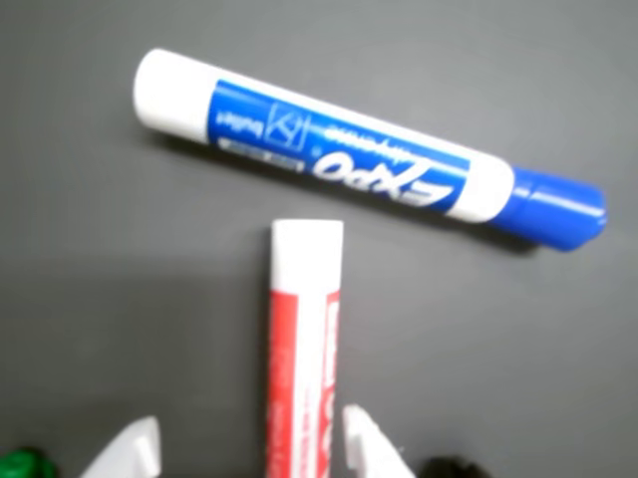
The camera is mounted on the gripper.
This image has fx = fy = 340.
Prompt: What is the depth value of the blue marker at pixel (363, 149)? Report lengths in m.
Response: 0.086 metres.

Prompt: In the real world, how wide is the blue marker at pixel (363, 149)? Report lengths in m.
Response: Probably around 0.019 metres.

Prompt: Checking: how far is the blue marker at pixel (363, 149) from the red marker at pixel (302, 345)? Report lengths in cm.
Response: It comes to 5.0 centimetres.

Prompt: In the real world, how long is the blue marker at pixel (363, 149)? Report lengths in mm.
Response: Looks like 123 millimetres.

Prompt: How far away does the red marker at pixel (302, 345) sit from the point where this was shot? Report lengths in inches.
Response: Approximately 3.3 inches.

